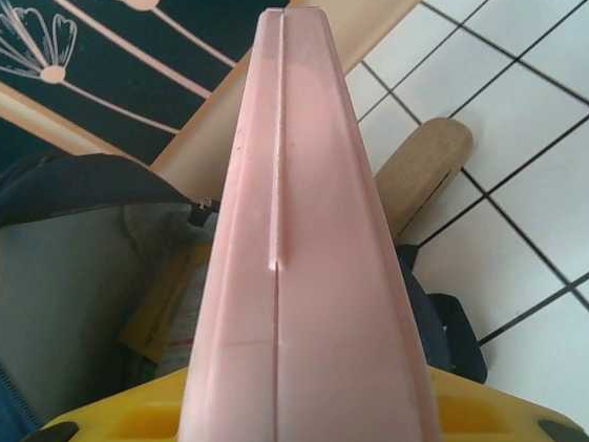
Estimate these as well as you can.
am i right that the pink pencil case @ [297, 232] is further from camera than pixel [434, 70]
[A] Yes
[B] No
B
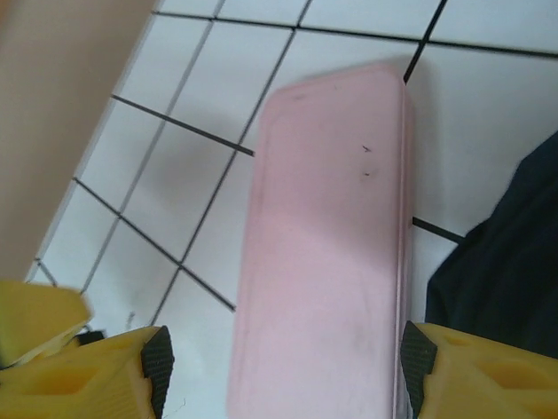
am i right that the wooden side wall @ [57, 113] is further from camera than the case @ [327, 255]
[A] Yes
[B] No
A
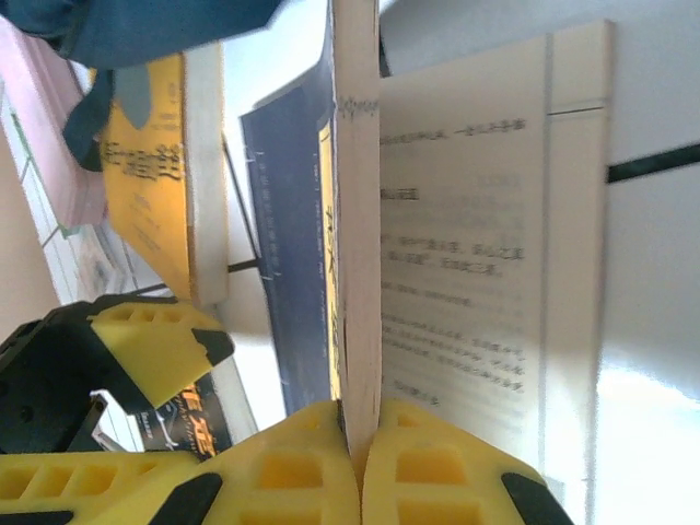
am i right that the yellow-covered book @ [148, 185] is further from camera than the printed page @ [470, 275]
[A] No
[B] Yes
B
